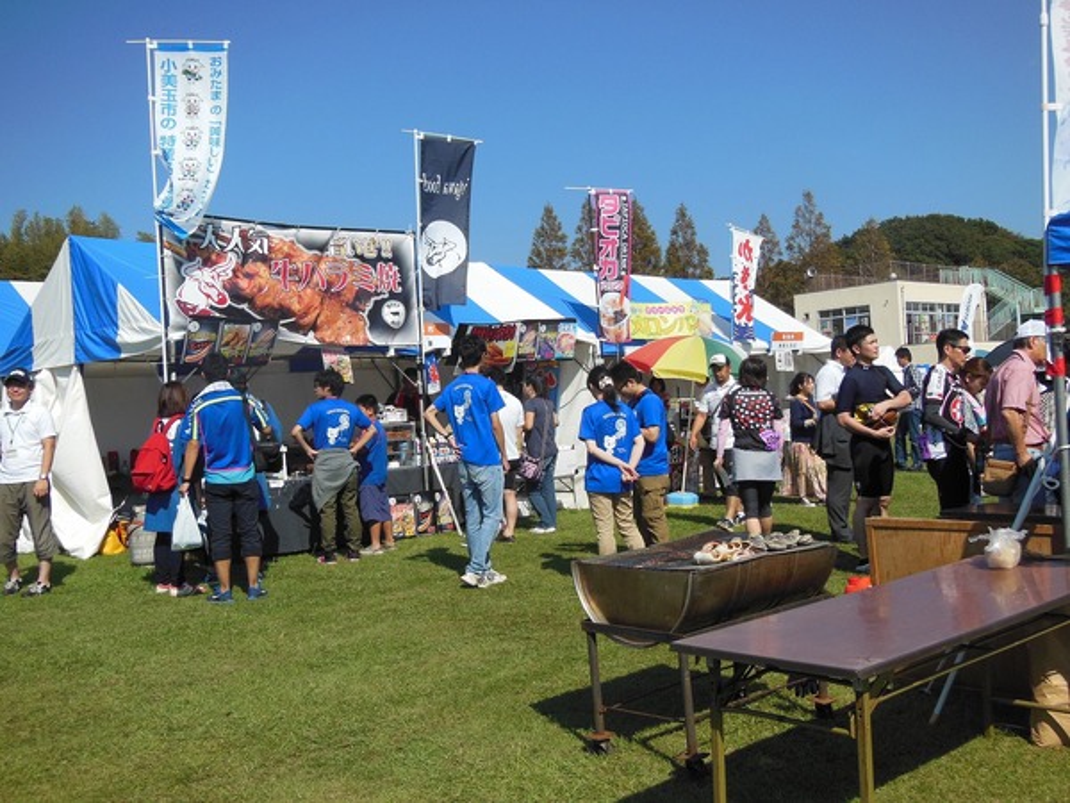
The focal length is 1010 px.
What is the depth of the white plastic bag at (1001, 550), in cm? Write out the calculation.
Opposite edges: (968, 540), (1023, 540)
Real span ≈ 22.5 cm
Span in the image = 1023 − 968 = 55 px
Depth = focal length × real span / span in the image = 1010 × 22.5 / 55 = 413.2 cm
